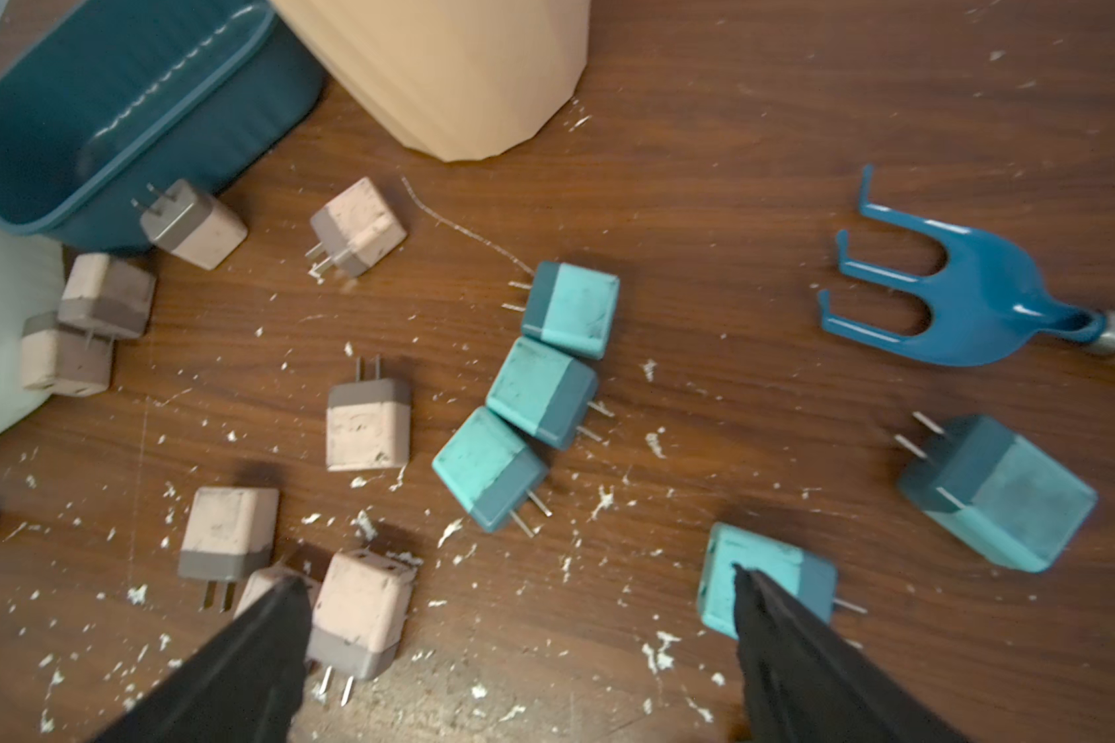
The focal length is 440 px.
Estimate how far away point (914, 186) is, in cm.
23.8
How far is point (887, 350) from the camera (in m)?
0.218
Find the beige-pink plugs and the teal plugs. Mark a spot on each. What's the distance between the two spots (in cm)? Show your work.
Beige-pink plugs: at (367, 431), depth ≈ 24.3 cm
Teal plugs: at (543, 389), depth ≈ 22.6 cm
Difference across the image ≈ 9.7 cm
Depth difference = 24.3 - 22.6 = 1.7 cm
Total distance = √(difference across the image² + depth difference²) = √(9.7² + 1.7²) = 9.8 cm
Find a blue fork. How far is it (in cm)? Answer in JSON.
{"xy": [952, 300], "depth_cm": 21.6}
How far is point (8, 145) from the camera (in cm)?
33.8
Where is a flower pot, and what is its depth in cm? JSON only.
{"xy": [434, 40], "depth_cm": 20.7}
